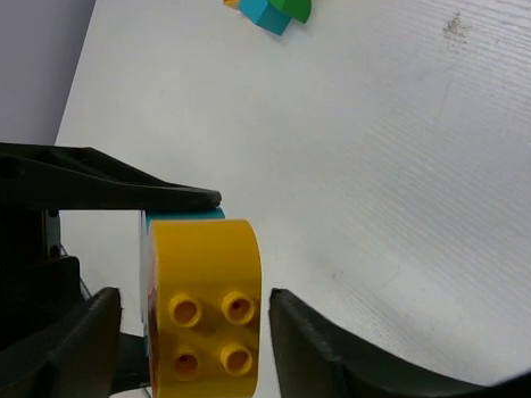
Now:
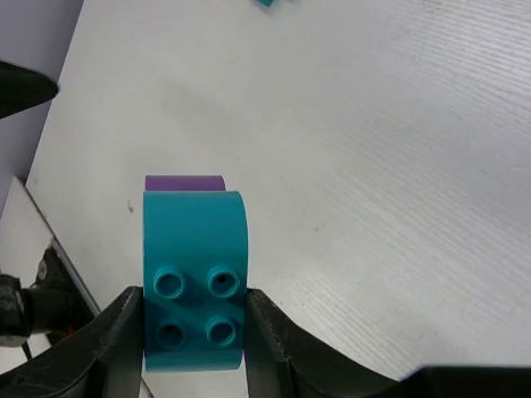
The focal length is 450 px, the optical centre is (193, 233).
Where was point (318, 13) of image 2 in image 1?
[334, 45]
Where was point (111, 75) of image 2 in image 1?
[120, 97]
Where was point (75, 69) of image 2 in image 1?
[83, 89]
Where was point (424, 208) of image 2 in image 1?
[450, 263]
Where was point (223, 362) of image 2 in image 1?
moved
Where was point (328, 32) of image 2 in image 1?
[344, 66]
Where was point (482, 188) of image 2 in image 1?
[514, 246]
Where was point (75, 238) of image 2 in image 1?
[88, 261]
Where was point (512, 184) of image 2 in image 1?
out of view
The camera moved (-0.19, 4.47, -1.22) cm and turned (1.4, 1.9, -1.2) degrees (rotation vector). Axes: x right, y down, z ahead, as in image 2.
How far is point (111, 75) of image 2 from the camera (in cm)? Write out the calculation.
Match in image 1: (120, 97)
Lens distortion: small
Corrected for the turn = (120, 97) rotated by (-1.4, -1.9, 1.2) degrees = (108, 107)
Parallax in y = 107 - 75 = 32 px
Pixels from centre = 107 - 233 = -126 px
Depth = (focal length * move down - pixels from centre * move ahead) / parallax = (450 * 4.47 - (-126) * (-1.22)) / 32 = (2011.5 - 153.72) / 32 = 1857.78 / 32 = 58.1 cm
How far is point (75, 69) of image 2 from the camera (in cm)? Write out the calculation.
Match in image 1: (83, 89)
Lens distortion: small
Corrected for the turn = (83, 89) rotated by (-1.4, -1.9, 1.2) degrees = (71, 97)
Parallax in y = 97 - 69 = 28 px
Pixels from centre = 97 - 233 = -136 px
Depth = (focal length * move down - pixels from centre * move ahead) / parallax = (450 * 4.47 - (-136) * (-1.22)) / 28 = (2011.5 - 165.92) / 28 = 1845.58 / 28 = 65.9 cm
